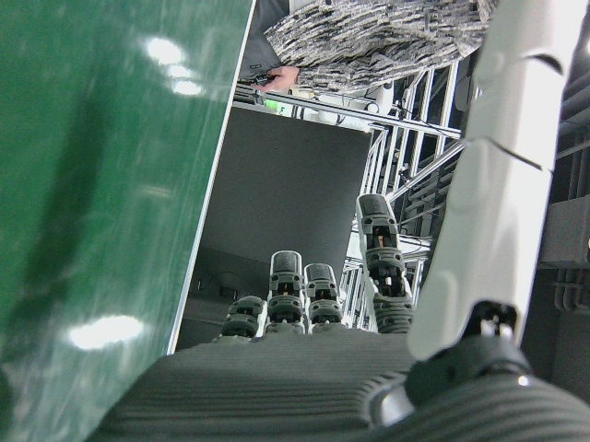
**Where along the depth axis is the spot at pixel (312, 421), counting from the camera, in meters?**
The camera is 0.069 meters from the spot at pixel (312, 421).

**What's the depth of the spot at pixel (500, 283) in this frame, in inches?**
Approximately 2.7 inches.

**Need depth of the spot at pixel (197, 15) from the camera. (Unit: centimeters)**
Somewhere near 15.8 centimeters.

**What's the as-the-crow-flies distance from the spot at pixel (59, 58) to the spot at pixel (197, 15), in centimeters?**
Roughly 9.3 centimeters in a straight line.

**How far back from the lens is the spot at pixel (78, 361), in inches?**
Roughly 4.8 inches.

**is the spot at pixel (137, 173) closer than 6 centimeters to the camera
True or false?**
false

